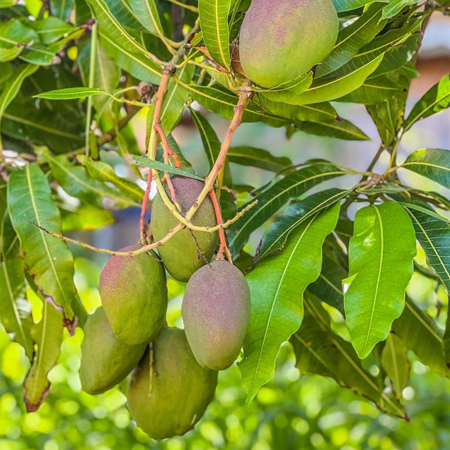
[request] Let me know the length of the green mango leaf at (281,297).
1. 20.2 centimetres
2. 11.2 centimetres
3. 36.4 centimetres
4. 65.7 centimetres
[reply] 1.
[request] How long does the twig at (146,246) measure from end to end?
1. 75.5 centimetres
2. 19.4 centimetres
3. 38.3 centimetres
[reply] 2.
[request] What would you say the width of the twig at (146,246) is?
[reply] 0.6 centimetres.
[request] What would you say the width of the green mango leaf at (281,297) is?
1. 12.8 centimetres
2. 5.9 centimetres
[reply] 2.
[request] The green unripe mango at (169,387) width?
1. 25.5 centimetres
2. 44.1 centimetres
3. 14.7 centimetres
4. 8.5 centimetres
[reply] 4.
